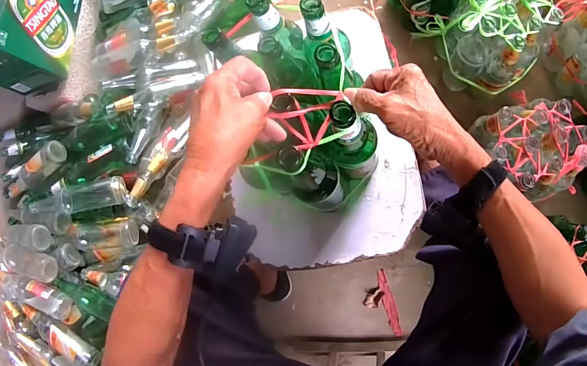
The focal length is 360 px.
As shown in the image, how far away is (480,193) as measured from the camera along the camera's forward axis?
302 millimetres

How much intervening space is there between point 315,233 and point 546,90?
0.703m

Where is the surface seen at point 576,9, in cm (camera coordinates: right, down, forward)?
(63.9, -37.0, 54.0)

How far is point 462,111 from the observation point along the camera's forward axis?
31.85 inches

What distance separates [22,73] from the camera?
0.730 meters

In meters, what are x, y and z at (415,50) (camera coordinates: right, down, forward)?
(0.305, -0.321, 0.806)

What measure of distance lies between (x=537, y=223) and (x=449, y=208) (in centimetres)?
9.3

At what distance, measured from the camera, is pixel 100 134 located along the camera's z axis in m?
0.847

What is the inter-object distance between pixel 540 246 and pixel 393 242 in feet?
1.074

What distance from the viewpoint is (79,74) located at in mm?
893

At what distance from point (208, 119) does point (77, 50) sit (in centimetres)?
87.0

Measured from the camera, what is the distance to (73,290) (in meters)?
0.713

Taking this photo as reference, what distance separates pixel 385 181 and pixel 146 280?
426 millimetres

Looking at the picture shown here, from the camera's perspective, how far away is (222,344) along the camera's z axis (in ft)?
1.458

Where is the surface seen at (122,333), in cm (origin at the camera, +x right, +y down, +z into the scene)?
(-14.8, 13.6, 27.4)

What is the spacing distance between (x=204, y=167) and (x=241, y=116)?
54mm

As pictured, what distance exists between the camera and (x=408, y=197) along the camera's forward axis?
0.583 meters

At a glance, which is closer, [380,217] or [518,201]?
[518,201]

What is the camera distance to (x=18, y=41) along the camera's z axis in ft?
2.099
